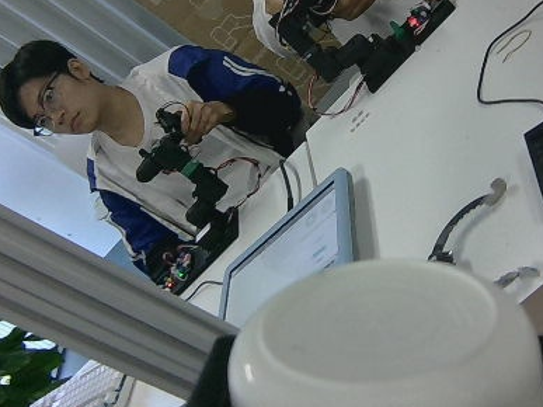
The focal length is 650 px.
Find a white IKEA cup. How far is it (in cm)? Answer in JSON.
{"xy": [378, 362], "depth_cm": 10.9}
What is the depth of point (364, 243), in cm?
89.1
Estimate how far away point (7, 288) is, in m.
0.419
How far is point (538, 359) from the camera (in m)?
0.117
